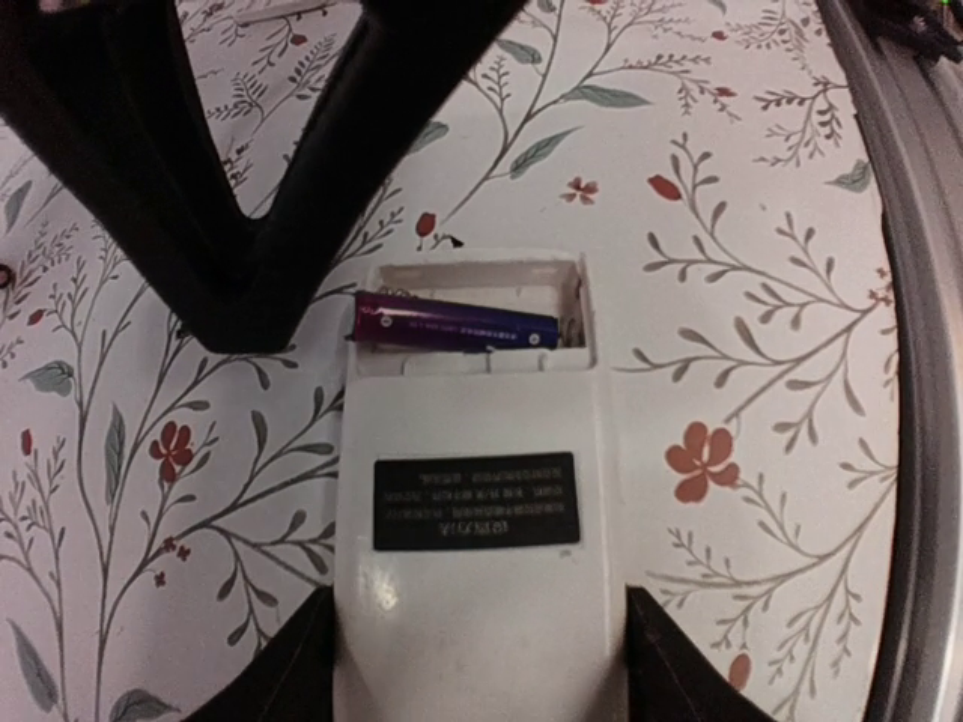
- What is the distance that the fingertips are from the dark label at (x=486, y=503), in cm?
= 2.6
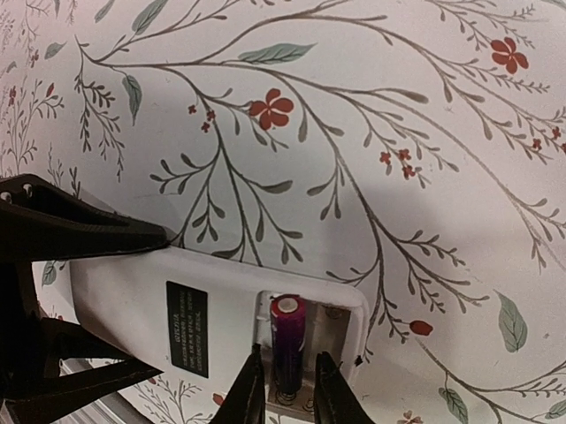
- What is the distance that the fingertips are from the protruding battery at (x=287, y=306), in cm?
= 2.9
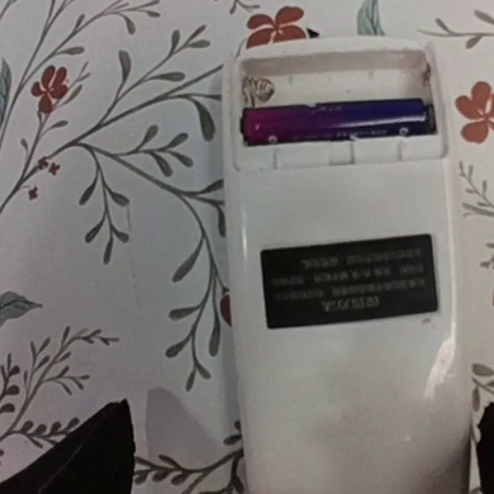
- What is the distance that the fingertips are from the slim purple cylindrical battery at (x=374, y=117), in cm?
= 7.5
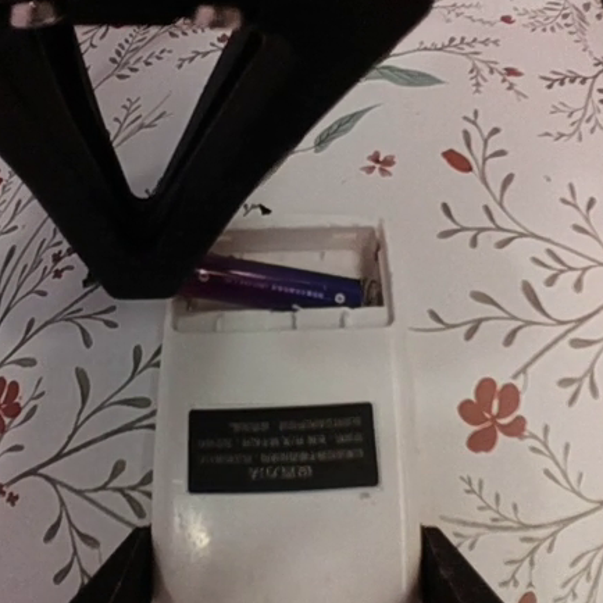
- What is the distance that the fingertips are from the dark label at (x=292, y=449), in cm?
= 2.6
